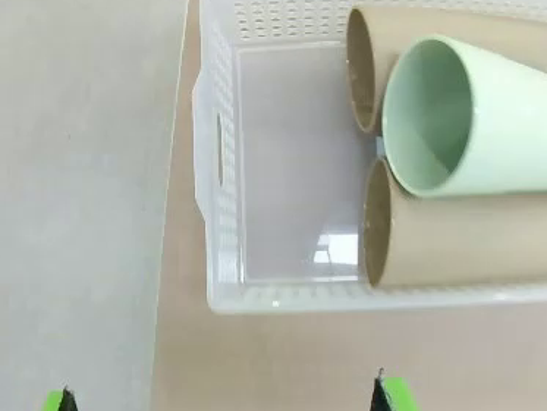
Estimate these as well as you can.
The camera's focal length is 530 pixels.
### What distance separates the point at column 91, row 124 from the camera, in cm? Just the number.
134.5

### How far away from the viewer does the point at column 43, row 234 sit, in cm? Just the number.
132.5

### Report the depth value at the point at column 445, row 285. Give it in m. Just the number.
0.330

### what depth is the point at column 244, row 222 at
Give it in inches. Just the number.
15.7

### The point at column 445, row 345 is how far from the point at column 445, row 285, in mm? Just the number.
79

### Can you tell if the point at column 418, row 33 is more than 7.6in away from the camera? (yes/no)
Yes

